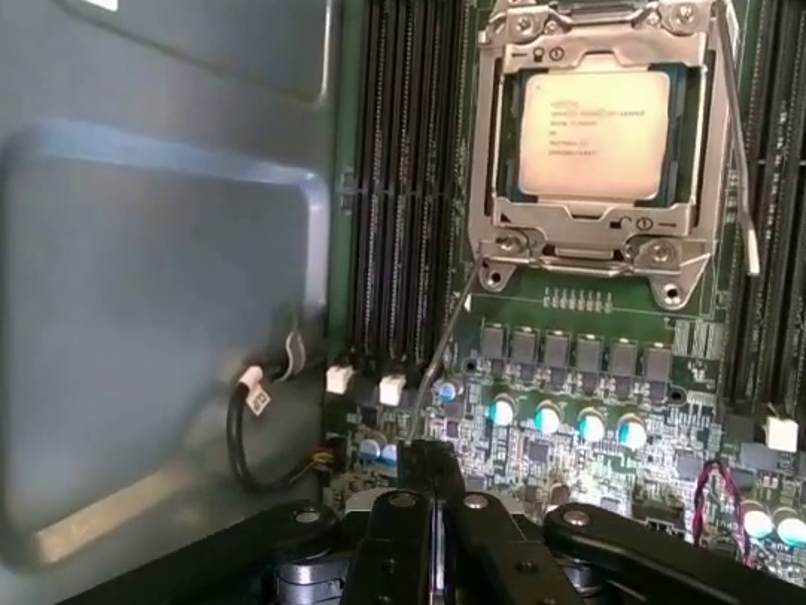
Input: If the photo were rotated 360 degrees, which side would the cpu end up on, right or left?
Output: right
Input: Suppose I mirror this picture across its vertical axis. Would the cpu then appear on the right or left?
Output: left
